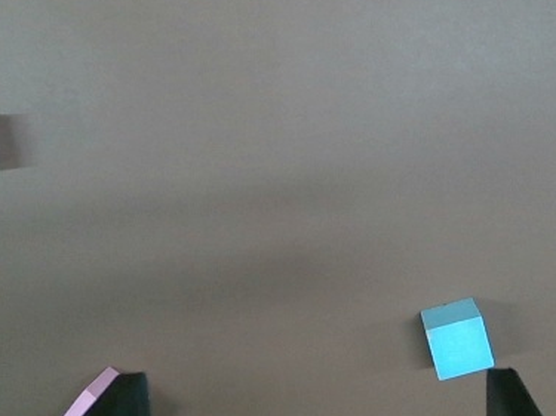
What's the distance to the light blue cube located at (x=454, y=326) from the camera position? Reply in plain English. In this image, the depth of the light blue cube located at (x=454, y=326) is roughly 60.7 centimetres.
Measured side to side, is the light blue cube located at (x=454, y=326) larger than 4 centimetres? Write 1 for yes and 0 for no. 1
